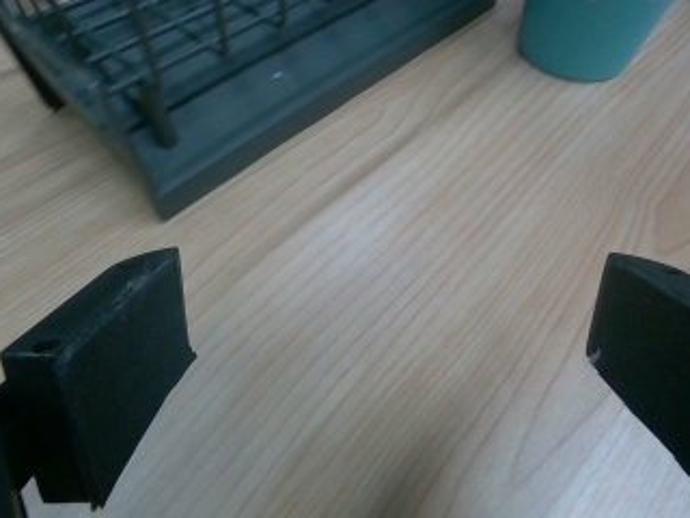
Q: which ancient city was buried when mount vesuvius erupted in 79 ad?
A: pompeii (herculaneum was too)
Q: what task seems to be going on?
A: unclear, maybe tidying dishes
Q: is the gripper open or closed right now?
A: the gripper is open.
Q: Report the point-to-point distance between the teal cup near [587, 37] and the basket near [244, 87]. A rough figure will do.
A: approximately 16 centimeters
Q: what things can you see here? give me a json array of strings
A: ["dark wire rack on a tray", "teal cup", "wood-grain surface", "black gripper fingers"]
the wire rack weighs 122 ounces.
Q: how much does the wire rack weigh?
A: it weighs 122 ounces.
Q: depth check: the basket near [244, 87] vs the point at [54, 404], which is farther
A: the basket near [244, 87]
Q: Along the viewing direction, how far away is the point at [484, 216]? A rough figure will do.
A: approximately 19 centimeters
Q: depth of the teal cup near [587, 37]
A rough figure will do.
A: approximately 21 centimeters
